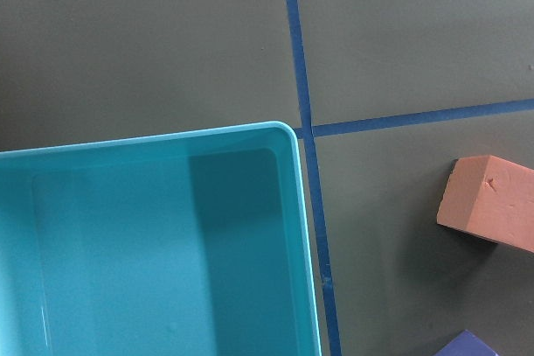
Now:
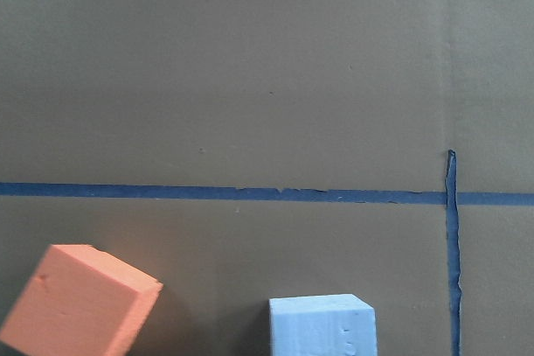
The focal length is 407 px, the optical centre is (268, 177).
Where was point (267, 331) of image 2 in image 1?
out of view
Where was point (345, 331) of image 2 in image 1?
out of view
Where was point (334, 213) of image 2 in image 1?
out of view
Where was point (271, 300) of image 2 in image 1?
out of view
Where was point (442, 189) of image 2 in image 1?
out of view
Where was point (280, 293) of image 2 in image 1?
out of view
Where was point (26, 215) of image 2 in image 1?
[398, 143]
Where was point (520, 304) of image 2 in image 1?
out of view
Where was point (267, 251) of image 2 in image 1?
out of view
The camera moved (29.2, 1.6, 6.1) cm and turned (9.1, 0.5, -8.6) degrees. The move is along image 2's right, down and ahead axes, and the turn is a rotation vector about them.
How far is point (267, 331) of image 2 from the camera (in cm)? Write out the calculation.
In image 1: out of view, so can't triangulate
Estimated depth ≈ 29.7 cm
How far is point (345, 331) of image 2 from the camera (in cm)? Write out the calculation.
In image 1: out of view, so can't triangulate
Estimated depth ≈ 24.0 cm
